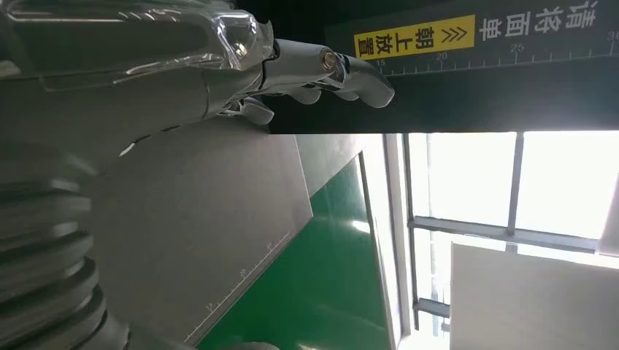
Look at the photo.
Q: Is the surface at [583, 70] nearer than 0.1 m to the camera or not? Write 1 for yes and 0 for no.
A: 0
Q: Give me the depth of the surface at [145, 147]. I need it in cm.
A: 24 cm
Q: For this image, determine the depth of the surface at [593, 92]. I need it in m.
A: 0.21 m
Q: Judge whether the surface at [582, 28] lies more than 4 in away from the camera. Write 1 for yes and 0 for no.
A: 1
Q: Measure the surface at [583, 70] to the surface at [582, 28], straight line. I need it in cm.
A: 3 cm
